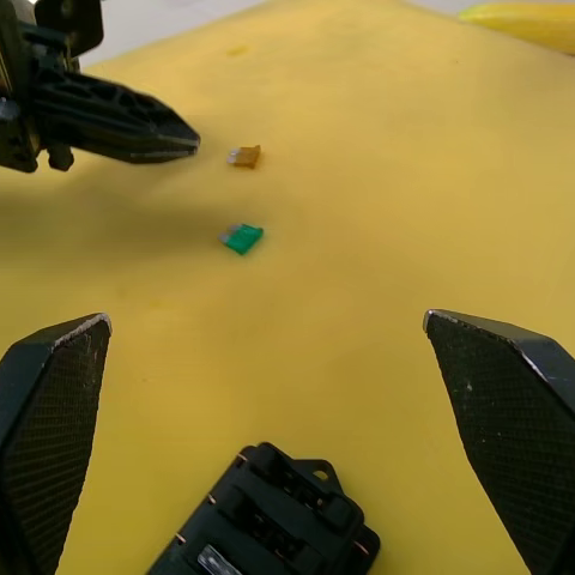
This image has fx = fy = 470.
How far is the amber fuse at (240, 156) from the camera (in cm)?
29.8
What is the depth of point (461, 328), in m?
0.090
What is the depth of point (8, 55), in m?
0.189
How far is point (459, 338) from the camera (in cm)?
9.2
